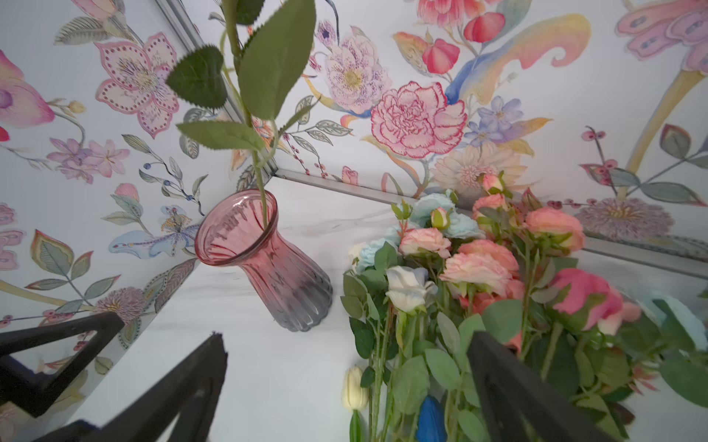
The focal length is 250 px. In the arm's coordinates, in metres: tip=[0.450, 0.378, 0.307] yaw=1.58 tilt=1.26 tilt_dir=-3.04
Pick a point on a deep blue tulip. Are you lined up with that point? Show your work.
Deep blue tulip: pixel (431, 421)
Spot straight below the gripper: (412, 431)
Error right in the image ≈ 0.022 m
Error up in the image ≈ 0.007 m
Image right, in the arm's axes = (cos(yaw), sin(yaw)) = (cos(1.58), sin(1.58)) = (-0.009, 1.000)
Image up, in the arm's axes = (-sin(yaw), cos(yaw)) = (-1.000, -0.009)
Move = error right * image right + error up * image up = 0.022 * (-0.009, 1.000) + 0.007 * (-1.000, -0.009) = (-0.007, 0.022) m
Goal = tip + move = (0.450, 0.378) + (-0.007, 0.022) = (0.443, 0.400) m
Distance to move = sqrt((-0.007)^2 + 0.022^2) = 0.023 m
Lined up (within 0.02 m)? 0.023 >= 0.02, so no
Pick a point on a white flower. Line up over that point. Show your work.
White flower: pixel (409, 292)
Spot straight below the gripper: (412, 431)
Error right in the image ≈ 0.023 m
Error up in the image ≈ 0.113 m
Image right, in the arm's axes = (cos(yaw), sin(yaw)) = (cos(1.58), sin(1.58)) = (-0.009, 1.000)
Image up, in the arm's axes = (-sin(yaw), cos(yaw)) = (-1.000, -0.009)
Move = error right * image right + error up * image up = 0.023 * (-0.009, 1.000) + 0.113 * (-1.000, -0.009) = (-0.113, 0.022) m
Goal = tip + move = (0.450, 0.378) + (-0.113, 0.022) = (0.337, 0.400) m
Distance to move = sqrt((-0.113)^2 + 0.022^2) = 0.115 m
Already lined up (within 0.02 m)? 0.115 >= 0.02, so no
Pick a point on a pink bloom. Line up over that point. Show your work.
Pink bloom: pixel (416, 125)
Spot straight below the gripper: (412, 431)
Error right in the image ≈ 0.081 m
Error up in the image ≈ 0.336 m
Image right, in the arm's axes = (cos(yaw), sin(yaw)) = (cos(1.58), sin(1.58)) = (-0.009, 1.000)
Image up, in the arm's axes = (-sin(yaw), cos(yaw)) = (-1.000, -0.009)
Move = error right * image right + error up * image up = 0.081 * (-0.009, 1.000) + 0.336 * (-1.000, -0.009) = (-0.337, 0.078) m
Goal = tip + move = (0.450, 0.378) + (-0.337, 0.078) = (0.113, 0.456) m
Distance to move = sqrt((-0.337)^2 + 0.078^2) = 0.346 m
Already lined up (within 0.02 m)? 0.346 >= 0.02, so no
